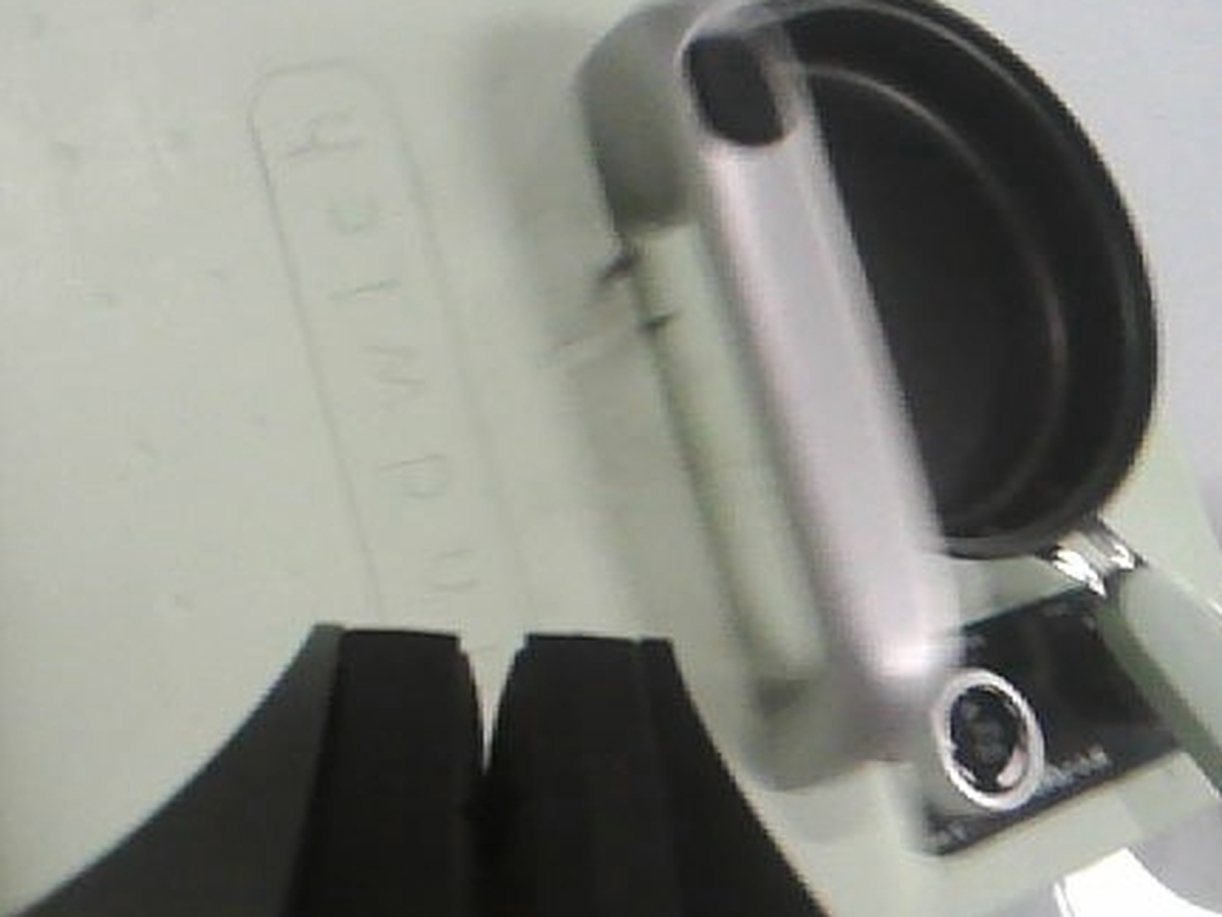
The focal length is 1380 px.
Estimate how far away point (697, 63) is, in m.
0.242
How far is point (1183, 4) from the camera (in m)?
0.616
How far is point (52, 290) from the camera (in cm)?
23.5
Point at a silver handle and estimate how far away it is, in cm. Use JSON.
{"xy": [702, 120], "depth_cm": 24.0}
